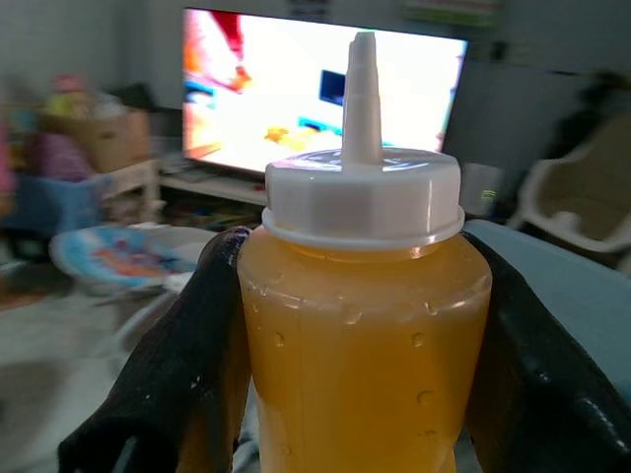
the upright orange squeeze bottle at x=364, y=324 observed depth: 6 centimeters
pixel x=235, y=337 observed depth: 7 centimeters
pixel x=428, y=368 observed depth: 6 centimeters
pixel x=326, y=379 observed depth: 6 centimeters
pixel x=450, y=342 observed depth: 6 centimeters
